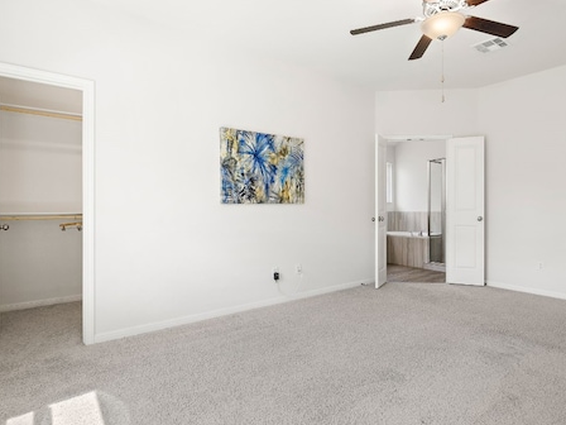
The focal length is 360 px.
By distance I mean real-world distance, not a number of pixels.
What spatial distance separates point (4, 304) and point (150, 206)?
2140mm

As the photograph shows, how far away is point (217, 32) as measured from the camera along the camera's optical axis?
11.4 feet

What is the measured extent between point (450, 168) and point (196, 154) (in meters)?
3.47

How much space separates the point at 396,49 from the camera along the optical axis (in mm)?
3646

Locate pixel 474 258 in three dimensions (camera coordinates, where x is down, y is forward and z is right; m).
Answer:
(0.64, 4.76, 2.65)

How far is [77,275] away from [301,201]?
2.72 metres

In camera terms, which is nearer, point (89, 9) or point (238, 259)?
point (89, 9)

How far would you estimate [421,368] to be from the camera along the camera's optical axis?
2355mm

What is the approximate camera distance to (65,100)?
415cm

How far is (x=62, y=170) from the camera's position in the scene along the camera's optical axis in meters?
4.44

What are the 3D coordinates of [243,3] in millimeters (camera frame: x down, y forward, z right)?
(-1688, 2970, -306)

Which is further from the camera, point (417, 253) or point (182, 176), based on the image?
point (417, 253)

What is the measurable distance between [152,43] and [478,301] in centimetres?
427

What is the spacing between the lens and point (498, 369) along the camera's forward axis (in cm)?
228

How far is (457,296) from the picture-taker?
4203mm

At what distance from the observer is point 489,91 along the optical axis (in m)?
4.69

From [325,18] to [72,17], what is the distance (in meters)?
2.00

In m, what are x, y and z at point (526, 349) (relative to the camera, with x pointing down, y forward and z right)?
(1.04, 2.58, 1.85)

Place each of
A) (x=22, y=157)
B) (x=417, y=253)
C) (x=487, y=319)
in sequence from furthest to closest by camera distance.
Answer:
1. (x=417, y=253)
2. (x=22, y=157)
3. (x=487, y=319)

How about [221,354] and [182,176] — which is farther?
[182,176]

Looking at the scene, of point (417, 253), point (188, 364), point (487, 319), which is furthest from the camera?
point (417, 253)

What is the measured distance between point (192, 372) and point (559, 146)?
4.59 meters

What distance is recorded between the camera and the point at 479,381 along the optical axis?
84.4 inches
